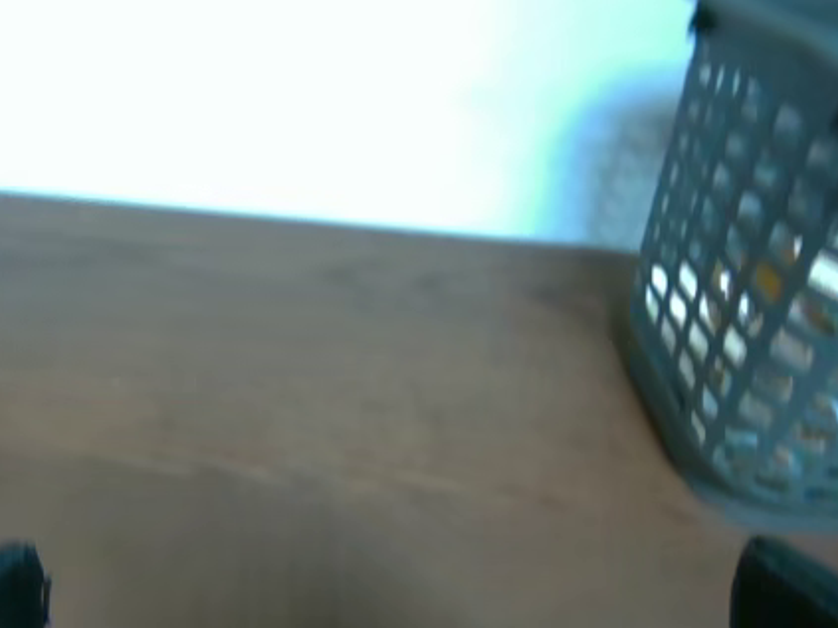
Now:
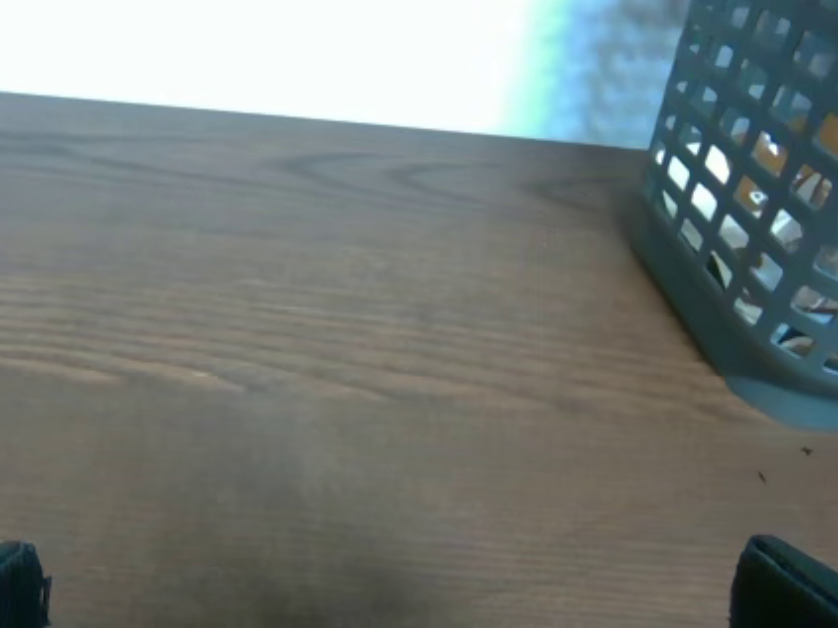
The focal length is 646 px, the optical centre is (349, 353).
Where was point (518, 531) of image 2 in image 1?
[499, 609]
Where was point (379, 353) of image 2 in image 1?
[397, 450]
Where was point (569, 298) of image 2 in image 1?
[561, 402]
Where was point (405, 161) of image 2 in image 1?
[428, 266]
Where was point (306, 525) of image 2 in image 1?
[333, 597]
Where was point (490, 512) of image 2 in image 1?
[478, 592]
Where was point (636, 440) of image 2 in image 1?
[605, 535]
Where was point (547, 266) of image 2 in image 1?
[545, 371]
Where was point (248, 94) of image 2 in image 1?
[295, 201]
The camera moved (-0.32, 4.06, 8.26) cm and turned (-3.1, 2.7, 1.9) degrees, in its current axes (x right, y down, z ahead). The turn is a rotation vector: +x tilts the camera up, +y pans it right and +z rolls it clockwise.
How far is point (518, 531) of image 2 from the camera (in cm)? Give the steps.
Match in image 1: (499, 609)
Lens distortion: small
Without the rotation = (499, 609) rotated by (3.1, -2.7, -1.9) degrees = (472, 563)
Shift in x = 472 - 518 = -46 px
Pixels from centre = 472 - 349 = 123 px
Depth = (focal length * move right - pixels from centre * move ahead) / shift = (646 * (-0.32) - 123 * 8.26) / (-46) = (-206.72 - 1015.98) / (-46) = -1222.7 / (-46) = 26.6 cm
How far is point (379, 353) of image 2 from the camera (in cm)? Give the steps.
Match in image 1: (397, 450)
Lens distortion: small
Without the rotation = (397, 450) rotated by (3.1, -2.7, -1.9) degrees = (369, 413)
Shift in y = 413 - 353 = 60 px
Pixels from centre = 413 - 353 = 60 px
Depth = (focal length * move down - pixels from centre * move ahead) / shift = (646 * 4.06 - 60 * 8.26) / 60 = (2622.76 - 495.6) / 60 = 2127.16 / 60 = 35.5 cm
